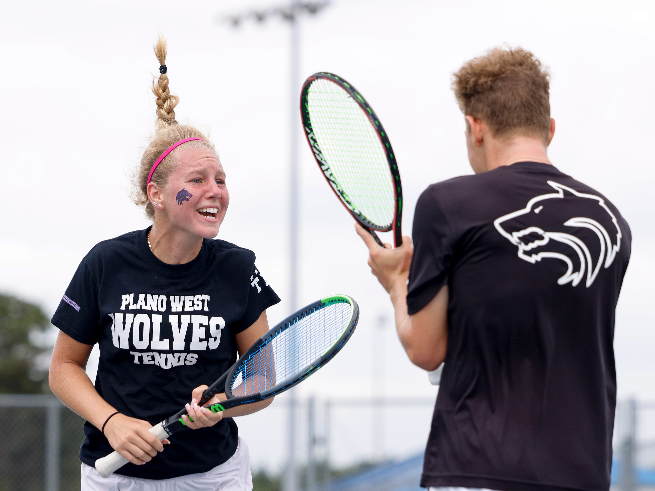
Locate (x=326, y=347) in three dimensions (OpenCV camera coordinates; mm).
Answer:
(-2, 378, 6129)

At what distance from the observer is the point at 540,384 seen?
4.39 m

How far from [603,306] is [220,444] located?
2.21 m

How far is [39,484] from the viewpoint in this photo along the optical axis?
2289cm

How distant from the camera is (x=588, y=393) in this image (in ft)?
14.7

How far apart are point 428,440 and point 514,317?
0.51 metres

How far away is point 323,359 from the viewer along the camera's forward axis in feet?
19.7

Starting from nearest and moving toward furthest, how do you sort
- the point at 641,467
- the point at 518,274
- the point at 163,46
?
1. the point at 518,274
2. the point at 163,46
3. the point at 641,467

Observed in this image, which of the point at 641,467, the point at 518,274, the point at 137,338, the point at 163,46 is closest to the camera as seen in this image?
the point at 518,274

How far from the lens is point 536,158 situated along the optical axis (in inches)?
190

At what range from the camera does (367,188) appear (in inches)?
242

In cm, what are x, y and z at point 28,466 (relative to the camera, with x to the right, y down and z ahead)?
(-419, 310, 2314)

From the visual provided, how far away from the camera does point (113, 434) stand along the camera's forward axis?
5.88 metres

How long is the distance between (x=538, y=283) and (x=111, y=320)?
89.1 inches

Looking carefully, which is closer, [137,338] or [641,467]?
[137,338]

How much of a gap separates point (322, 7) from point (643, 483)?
1354cm

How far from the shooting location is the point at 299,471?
2030 centimetres

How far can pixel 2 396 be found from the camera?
52278mm

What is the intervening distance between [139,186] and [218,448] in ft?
4.03

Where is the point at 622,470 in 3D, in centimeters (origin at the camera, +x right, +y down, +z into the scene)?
(322, 246, 1799)

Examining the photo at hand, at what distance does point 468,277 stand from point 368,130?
1.52 meters

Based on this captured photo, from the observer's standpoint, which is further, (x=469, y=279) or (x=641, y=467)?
(x=641, y=467)
